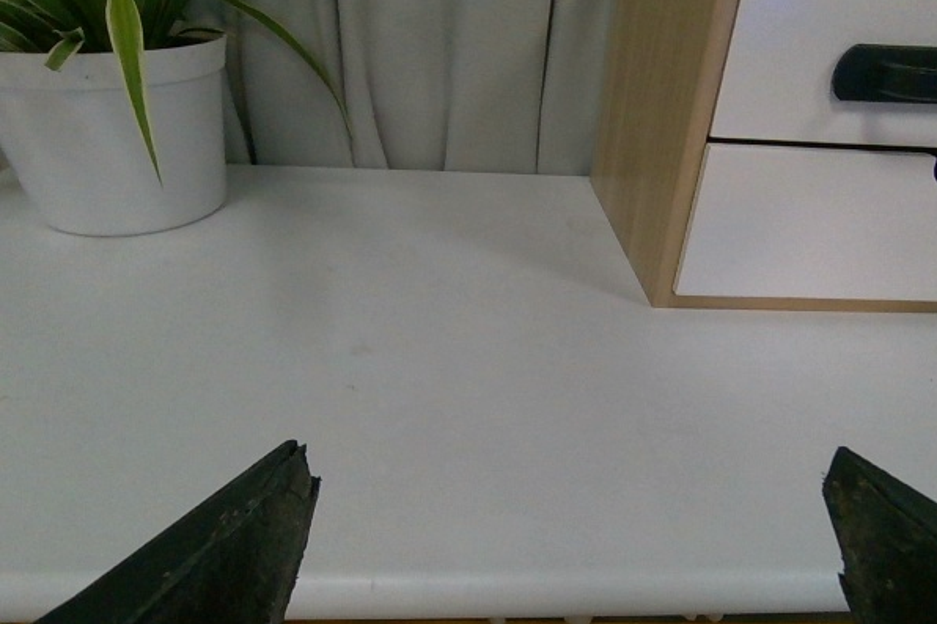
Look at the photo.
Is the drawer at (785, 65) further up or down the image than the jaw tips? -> up
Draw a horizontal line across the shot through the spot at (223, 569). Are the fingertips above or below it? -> above
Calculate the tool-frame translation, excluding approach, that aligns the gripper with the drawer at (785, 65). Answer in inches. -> right by 5.7 in / up by 1.2 in
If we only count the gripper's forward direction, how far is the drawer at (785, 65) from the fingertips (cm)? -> 29.3 cm
